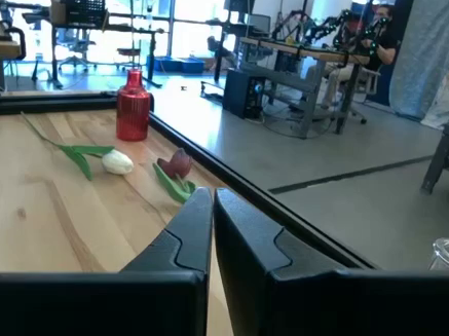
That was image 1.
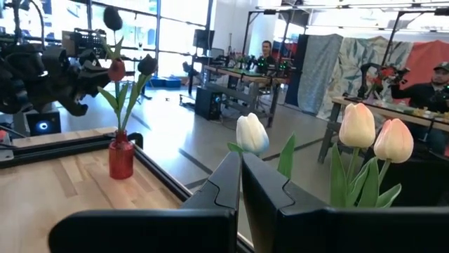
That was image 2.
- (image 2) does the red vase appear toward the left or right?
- Left
